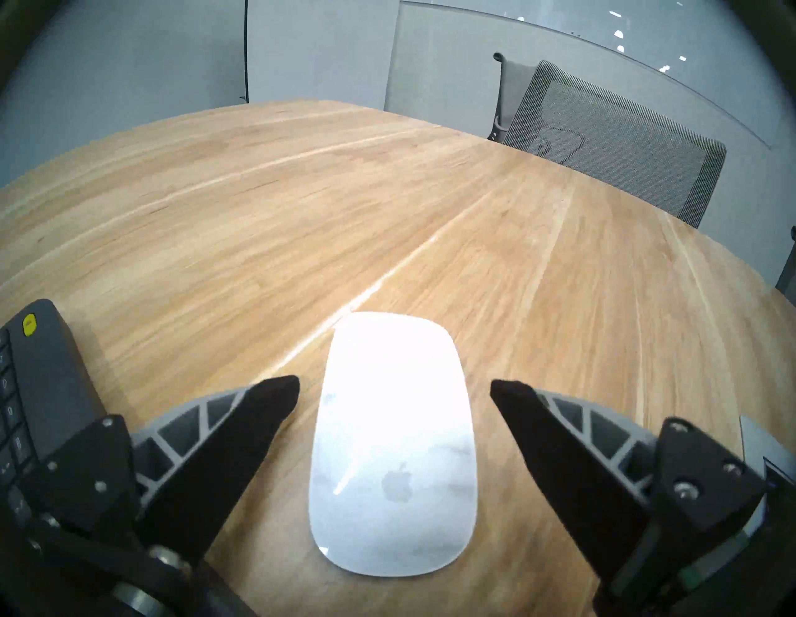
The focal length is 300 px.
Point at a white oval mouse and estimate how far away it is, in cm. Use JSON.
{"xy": [393, 480], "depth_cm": 9.7}
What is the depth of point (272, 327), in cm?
15.2
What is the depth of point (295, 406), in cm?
11.8
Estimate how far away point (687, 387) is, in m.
0.166
